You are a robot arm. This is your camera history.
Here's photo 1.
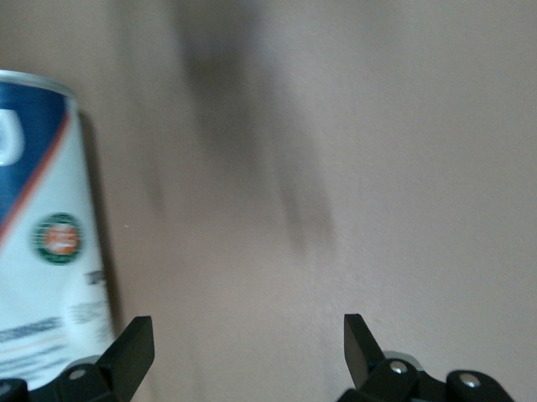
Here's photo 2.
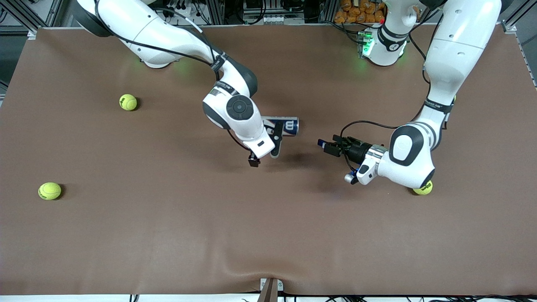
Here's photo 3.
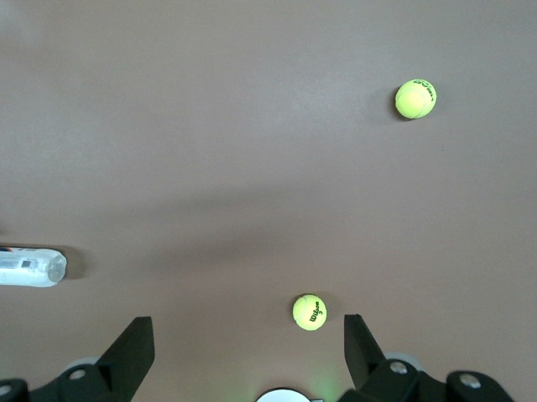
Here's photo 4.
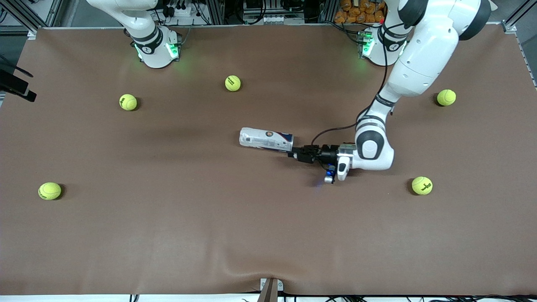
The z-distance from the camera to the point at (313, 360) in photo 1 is 0.234 m.
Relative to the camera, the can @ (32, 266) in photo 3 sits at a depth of 0.626 m.
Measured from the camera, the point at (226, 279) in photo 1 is 0.234 m away.
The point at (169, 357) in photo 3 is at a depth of 0.730 m.
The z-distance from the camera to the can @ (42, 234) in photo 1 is 0.185 m.
